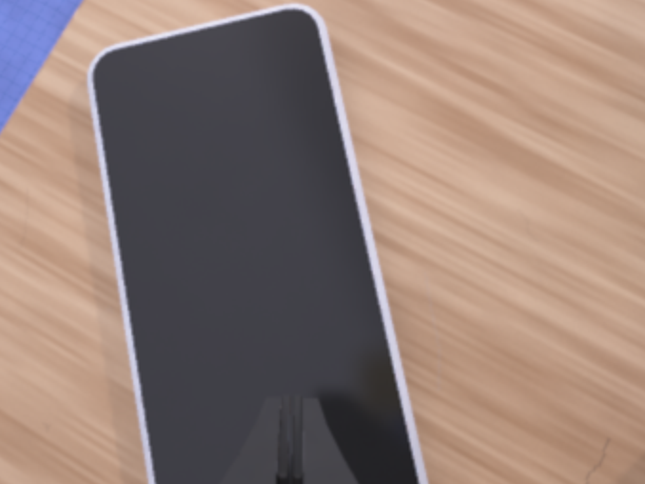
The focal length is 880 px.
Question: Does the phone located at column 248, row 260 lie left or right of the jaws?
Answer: left

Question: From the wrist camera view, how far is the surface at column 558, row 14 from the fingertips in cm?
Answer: approximately 13.9 centimeters

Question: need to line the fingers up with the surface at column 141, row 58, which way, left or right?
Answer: left

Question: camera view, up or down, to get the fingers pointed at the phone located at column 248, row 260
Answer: up

